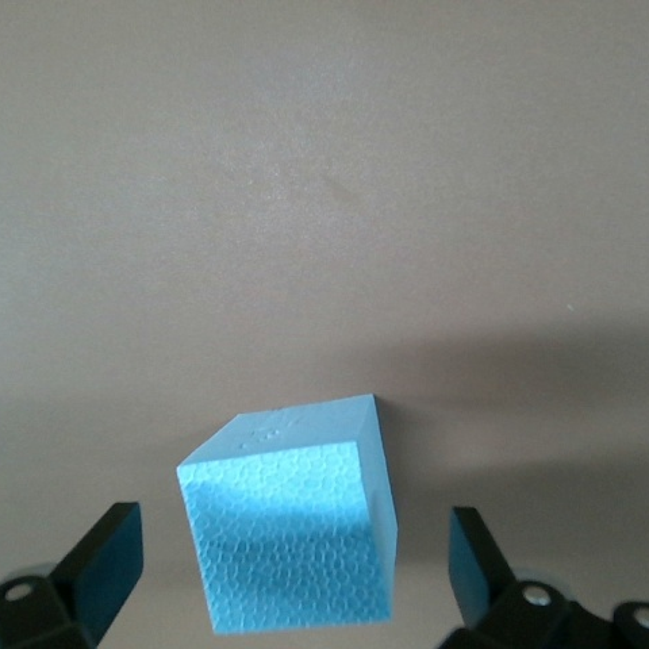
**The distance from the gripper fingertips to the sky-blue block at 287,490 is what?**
2.3 cm

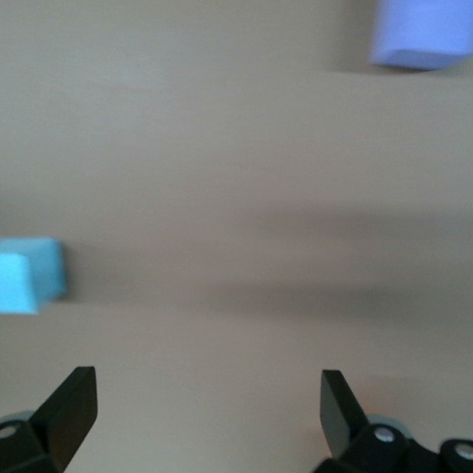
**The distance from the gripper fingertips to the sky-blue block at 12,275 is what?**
27.0 cm

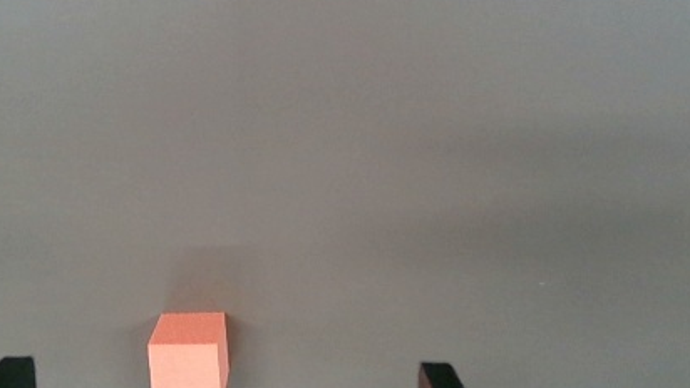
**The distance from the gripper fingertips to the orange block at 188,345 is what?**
40.8 cm

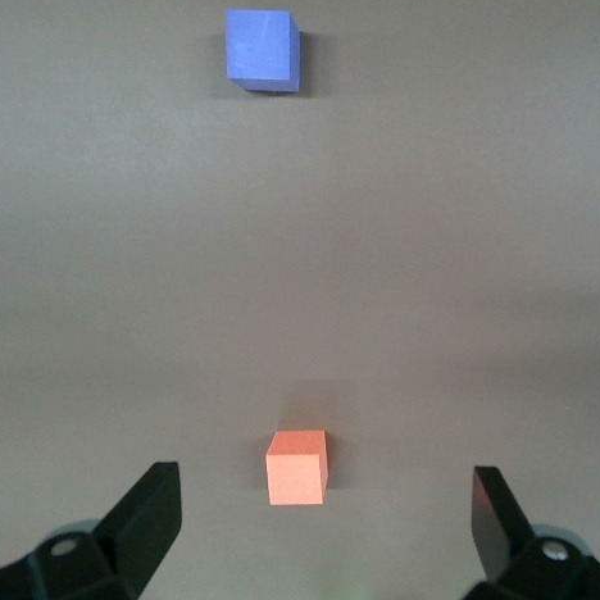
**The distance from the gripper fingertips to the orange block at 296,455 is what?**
40.9 cm

